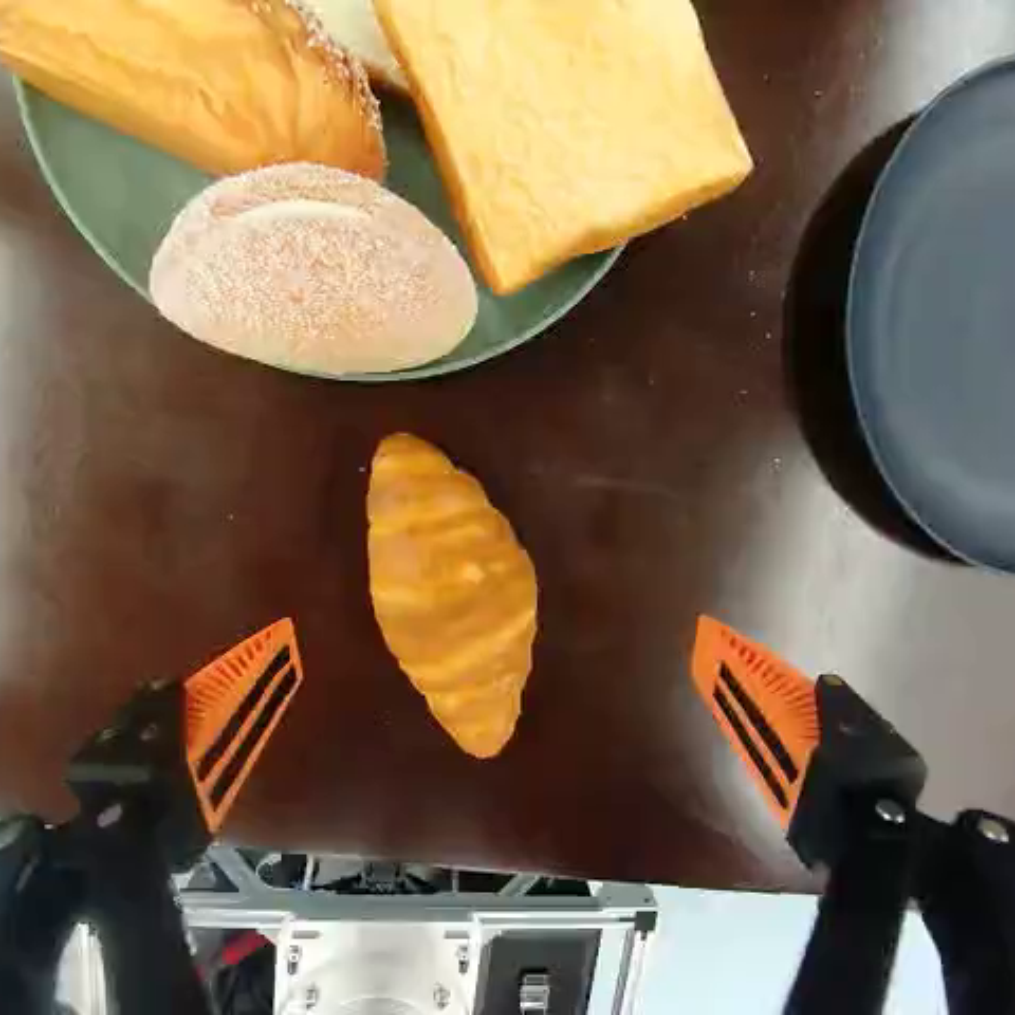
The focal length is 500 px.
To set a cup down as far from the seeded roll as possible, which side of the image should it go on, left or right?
right

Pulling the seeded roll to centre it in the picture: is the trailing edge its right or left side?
left

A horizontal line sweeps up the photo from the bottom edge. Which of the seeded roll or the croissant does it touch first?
the croissant

